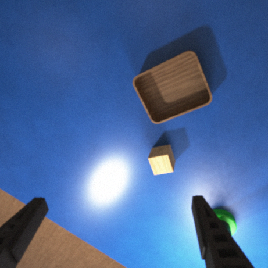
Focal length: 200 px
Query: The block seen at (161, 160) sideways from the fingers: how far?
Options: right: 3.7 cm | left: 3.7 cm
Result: right: 3.7 cm
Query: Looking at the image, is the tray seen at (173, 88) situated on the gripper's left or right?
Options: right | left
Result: right
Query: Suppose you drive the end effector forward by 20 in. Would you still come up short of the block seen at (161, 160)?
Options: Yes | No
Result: No
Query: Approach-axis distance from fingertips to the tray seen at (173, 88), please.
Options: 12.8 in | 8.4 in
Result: 12.8 in
